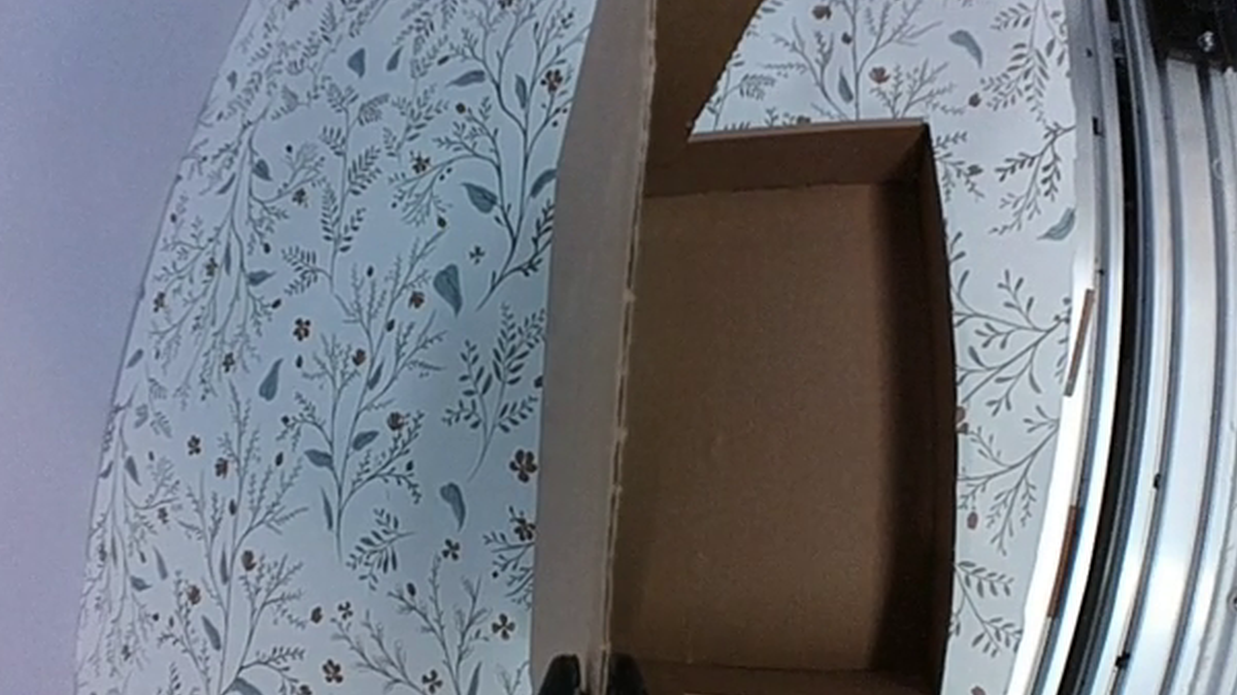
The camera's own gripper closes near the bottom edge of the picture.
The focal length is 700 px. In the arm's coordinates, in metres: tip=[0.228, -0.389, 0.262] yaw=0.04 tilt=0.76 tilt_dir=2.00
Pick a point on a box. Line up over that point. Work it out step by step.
Box: at (747, 481)
Going straight down, the gripper lands at: (770, 558)
Offset right in the image ~ -0.011 m
Offset up in the image ~ 0.038 m
Image right, in the arm's axes = (cos(yaw), sin(yaw)) = (cos(0.04), sin(0.04)) = (0.999, 0.040)
Image up, in the arm's axes = (-sin(yaw), cos(yaw)) = (-0.040, 0.999)
Move = offset right * image right + offset up * image up = -0.011 * (0.999, 0.040) + 0.038 * (-0.040, 0.999) = (-0.013, 0.038) m
New position = tip + move = (0.228, -0.389) + (-0.013, 0.038) = (0.215, -0.351) m
Distance to move = sqrt((-0.013)**2 + 0.038**2) = 0.040 m
Lined up before the move (within 0.02 m)? 0.040 >= 0.02, so no
